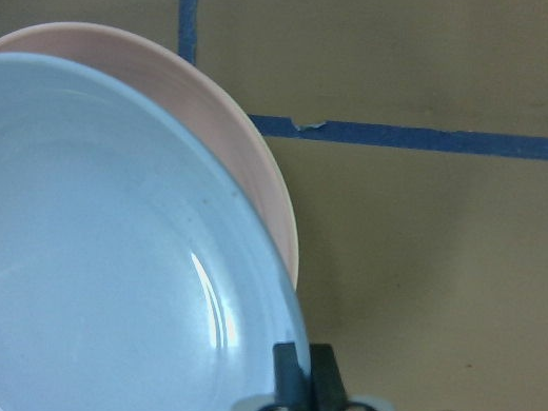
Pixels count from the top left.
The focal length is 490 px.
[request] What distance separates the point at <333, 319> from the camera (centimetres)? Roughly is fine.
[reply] 25
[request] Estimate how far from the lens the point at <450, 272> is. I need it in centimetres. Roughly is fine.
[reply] 24
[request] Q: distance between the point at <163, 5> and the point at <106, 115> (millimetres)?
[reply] 117
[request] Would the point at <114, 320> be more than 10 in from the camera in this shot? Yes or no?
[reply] No
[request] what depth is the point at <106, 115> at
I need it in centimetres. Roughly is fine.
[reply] 15
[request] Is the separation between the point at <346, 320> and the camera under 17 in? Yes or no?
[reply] Yes
